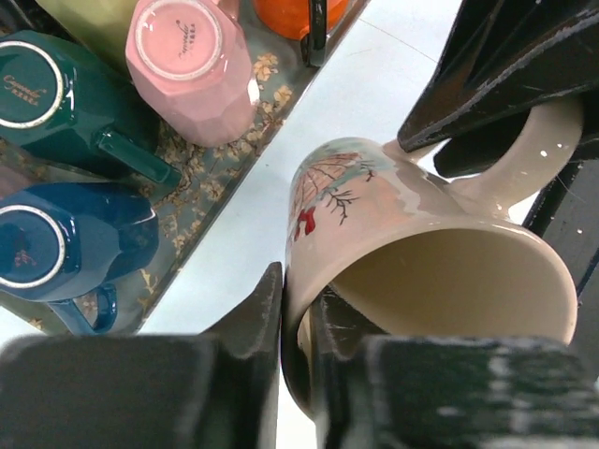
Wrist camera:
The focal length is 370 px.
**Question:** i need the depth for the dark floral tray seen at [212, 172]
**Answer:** 12.5 in.

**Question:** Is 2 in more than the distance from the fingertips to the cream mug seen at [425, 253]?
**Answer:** No.

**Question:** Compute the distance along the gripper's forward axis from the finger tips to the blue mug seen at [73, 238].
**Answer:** 1.8 in.

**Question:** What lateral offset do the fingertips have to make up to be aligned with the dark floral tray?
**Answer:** 3.0 in left.

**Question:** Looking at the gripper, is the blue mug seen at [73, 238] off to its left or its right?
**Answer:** Left.

